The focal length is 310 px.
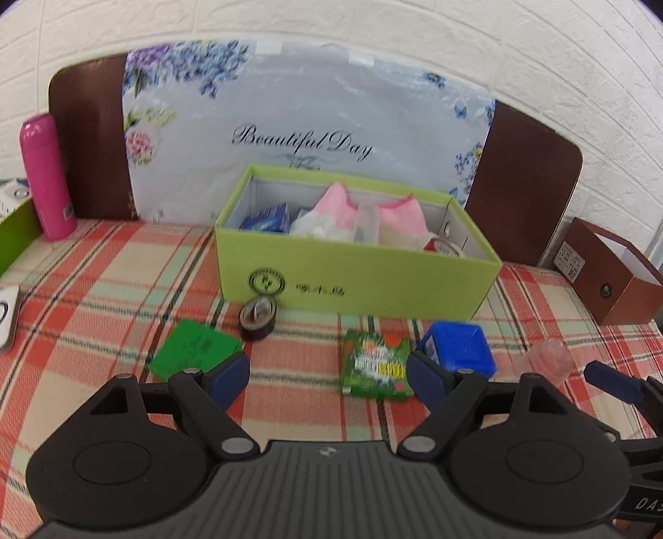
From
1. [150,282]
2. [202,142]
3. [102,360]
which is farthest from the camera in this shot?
[202,142]

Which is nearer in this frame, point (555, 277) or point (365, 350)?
point (365, 350)

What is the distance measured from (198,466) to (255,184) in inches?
14.70

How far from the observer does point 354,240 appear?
1.112ft

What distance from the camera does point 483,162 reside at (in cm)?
36.9

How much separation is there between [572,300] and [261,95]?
1.862 feet

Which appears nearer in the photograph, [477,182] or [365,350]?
[365,350]

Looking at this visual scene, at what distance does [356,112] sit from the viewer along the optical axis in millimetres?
328

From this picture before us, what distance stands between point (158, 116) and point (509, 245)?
563 millimetres

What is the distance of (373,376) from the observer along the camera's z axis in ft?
0.799

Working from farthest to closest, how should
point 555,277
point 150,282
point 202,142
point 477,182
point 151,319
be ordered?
point 555,277, point 477,182, point 202,142, point 150,282, point 151,319

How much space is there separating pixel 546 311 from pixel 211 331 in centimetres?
44.6

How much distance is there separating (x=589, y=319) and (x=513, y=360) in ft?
0.782

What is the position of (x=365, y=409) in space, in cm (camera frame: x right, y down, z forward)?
(3.2, 10.7, 23.9)

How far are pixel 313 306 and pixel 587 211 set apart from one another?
1.888 ft

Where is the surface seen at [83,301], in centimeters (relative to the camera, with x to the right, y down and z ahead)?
(-27.0, 2.3, 26.2)

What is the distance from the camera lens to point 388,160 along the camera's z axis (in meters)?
0.368

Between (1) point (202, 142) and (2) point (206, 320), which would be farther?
(1) point (202, 142)

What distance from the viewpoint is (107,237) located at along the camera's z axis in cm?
35.2

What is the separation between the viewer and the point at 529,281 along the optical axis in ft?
1.382

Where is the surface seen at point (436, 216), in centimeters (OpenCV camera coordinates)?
(15.5, -9.1, 41.3)

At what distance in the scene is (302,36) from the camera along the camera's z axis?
11.16 inches

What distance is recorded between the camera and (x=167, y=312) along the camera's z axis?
279mm
